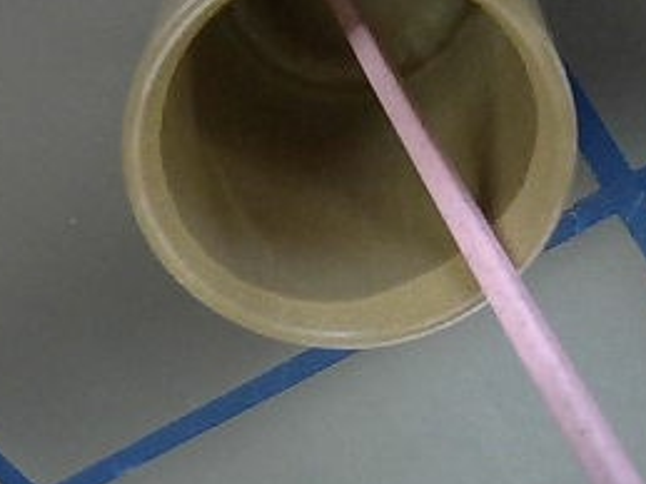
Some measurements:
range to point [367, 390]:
15.6 in.
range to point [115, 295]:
14.9 in.
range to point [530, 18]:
7.6 in.
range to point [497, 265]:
8.4 in.
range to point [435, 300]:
9.0 in.
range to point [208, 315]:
15.0 in.
